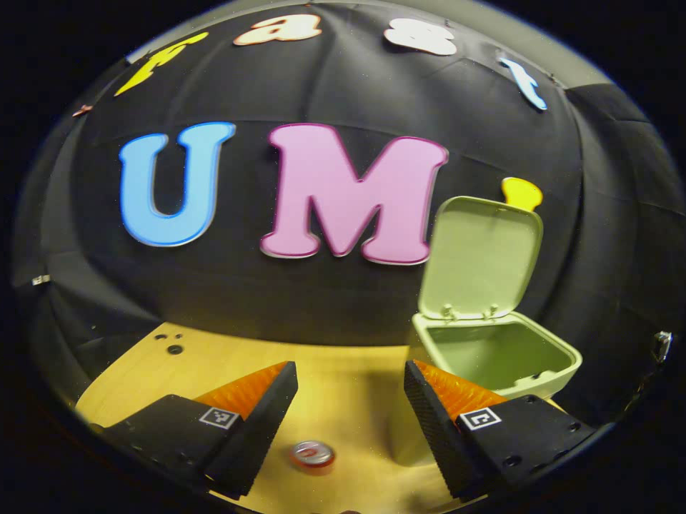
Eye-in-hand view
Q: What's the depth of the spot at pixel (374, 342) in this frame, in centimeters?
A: ~59.0 centimeters
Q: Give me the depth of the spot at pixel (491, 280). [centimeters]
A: ~28.5 centimeters
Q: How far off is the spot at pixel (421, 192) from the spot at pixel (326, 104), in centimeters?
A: ~29.1 centimeters
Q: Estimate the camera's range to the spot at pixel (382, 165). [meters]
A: ~0.419 meters
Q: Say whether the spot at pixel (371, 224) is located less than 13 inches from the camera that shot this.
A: No
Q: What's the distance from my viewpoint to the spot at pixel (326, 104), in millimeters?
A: ~375 millimeters
